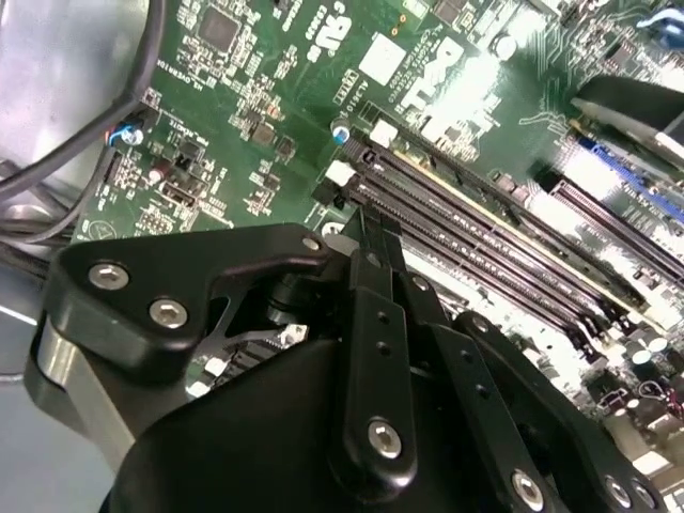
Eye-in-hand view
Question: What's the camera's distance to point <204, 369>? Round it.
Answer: ~21 cm.

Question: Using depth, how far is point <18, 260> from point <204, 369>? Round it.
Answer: ~11 cm.

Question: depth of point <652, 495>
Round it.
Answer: ~8 cm.

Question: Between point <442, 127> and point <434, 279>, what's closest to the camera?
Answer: Point <442, 127>.

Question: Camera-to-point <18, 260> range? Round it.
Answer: ~21 cm.

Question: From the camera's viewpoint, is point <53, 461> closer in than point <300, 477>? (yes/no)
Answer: No.

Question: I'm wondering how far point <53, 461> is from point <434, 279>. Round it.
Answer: ~18 cm.

